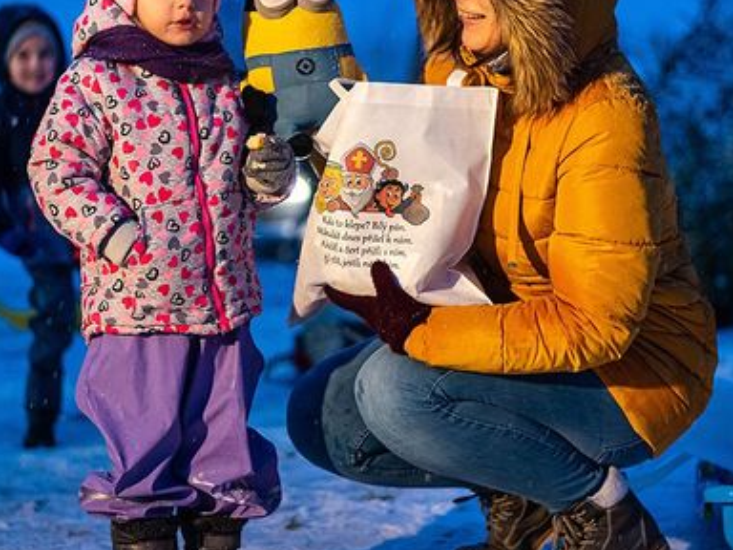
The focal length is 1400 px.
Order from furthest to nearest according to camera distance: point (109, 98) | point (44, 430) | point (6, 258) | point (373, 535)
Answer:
1. point (6, 258)
2. point (44, 430)
3. point (373, 535)
4. point (109, 98)

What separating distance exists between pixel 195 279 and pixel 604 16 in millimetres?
990

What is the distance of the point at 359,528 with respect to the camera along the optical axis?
372cm

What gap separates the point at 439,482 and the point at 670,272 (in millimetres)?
702

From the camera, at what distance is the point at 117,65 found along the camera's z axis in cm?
283

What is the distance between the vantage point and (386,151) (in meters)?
2.82

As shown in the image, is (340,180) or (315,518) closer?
(340,180)

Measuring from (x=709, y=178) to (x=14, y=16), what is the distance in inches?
179

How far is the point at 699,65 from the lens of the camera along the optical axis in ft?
30.4

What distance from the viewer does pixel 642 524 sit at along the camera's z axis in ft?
9.77

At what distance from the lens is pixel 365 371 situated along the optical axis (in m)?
3.04

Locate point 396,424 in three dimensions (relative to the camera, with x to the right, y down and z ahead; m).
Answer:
(0.06, 0.31, 2.94)

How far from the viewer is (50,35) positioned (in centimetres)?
528

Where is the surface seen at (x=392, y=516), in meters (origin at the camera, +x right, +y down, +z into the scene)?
(0.07, 0.65, 3.83)

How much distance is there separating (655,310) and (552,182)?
36 centimetres

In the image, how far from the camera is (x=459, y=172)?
9.27 feet

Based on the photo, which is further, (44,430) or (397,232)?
(44,430)

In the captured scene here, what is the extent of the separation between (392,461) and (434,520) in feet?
2.15

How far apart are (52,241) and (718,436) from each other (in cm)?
263

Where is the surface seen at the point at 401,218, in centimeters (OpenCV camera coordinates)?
(7, -11, 281)

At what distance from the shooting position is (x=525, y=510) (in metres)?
3.19

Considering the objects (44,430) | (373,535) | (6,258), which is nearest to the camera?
(373,535)

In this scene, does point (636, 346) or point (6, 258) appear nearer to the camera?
point (636, 346)
